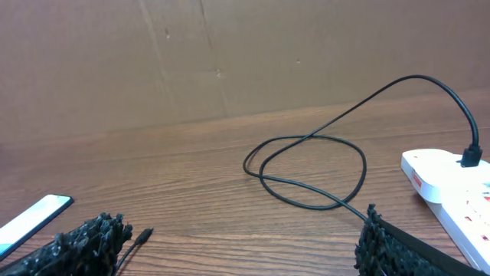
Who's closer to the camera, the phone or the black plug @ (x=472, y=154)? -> The nearer to the camera, of the phone and the black plug @ (x=472, y=154), is the black plug.
